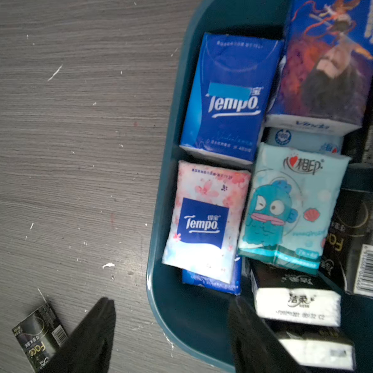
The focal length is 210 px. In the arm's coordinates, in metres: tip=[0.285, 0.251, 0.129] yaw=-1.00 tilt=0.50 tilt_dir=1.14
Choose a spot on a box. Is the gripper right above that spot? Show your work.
Box: at (194, 316)
Where the gripper would land: (199, 260)
Gap right in the image ≈ -0.009 m
Gap up in the image ≈ -0.054 m
Image right, in the arm's axes = (cos(yaw), sin(yaw)) = (cos(-1.00), sin(-1.00)) = (0.540, -0.841)
Image up, in the arm's axes = (-sin(yaw), cos(yaw)) = (0.841, 0.540)
Move = gap right × image right + gap up × image up = -0.009 × (0.540, -0.841) + (-0.054) × (0.841, 0.540) = (-0.050, -0.022) m
Target = tip + move = (0.285, 0.251) + (-0.050, -0.022) = (0.235, 0.229) m
Distance to move = √((-0.050)² + (-0.022)²) = 0.055 m
Lined up (within 0.02 m)? 0.055 ≥ 0.02, so no
